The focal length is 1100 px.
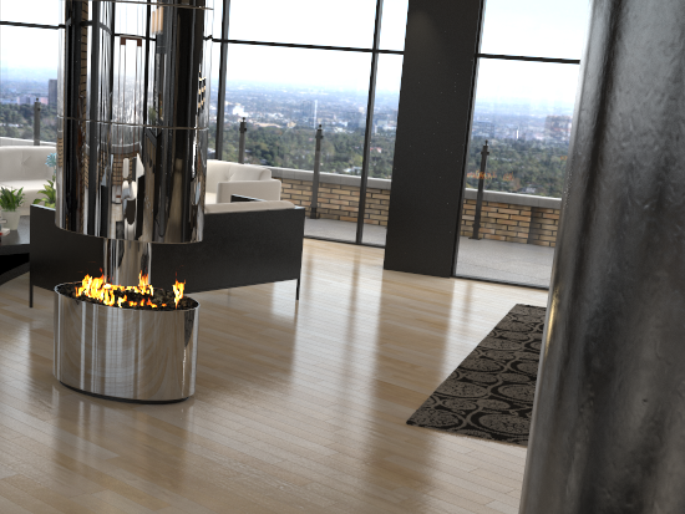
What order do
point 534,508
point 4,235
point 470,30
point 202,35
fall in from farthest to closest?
point 470,30
point 4,235
point 202,35
point 534,508

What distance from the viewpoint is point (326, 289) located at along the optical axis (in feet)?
31.0

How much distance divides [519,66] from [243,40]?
133 inches

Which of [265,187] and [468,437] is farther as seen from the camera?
[265,187]

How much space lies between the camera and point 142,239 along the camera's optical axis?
5.71m

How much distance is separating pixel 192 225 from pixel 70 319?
2.85 feet

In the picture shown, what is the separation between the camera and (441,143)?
33.8ft

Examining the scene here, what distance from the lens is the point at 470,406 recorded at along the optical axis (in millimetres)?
6306

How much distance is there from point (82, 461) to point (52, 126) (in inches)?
287

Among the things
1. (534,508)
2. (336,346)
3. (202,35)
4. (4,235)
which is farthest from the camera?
(4,235)

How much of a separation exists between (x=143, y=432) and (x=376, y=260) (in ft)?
19.4

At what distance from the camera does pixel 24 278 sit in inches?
350

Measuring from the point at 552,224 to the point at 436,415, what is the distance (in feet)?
14.7

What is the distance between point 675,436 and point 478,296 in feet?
28.7

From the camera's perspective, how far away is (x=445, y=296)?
955 centimetres

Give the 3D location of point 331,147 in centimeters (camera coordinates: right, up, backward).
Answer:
(-12, 117, -1202)

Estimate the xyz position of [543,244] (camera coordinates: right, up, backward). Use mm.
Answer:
(1838, 103, -10242)

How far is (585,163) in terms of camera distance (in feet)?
3.49

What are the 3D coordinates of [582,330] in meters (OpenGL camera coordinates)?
(0.23, -0.07, -1.05)

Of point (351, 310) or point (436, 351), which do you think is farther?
point (351, 310)

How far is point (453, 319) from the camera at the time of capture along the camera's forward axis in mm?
8684

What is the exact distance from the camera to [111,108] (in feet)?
18.5

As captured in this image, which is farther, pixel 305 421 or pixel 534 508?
pixel 305 421
